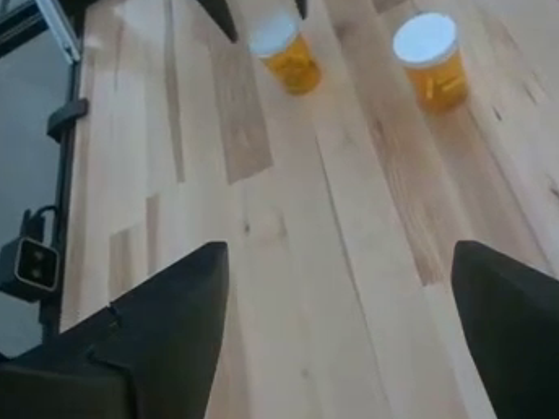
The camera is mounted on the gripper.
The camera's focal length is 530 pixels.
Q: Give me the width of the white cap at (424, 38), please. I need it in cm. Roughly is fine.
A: I'd put it at 4 centimetres.
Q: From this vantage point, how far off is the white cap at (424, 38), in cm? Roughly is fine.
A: Maybe 37 centimetres.
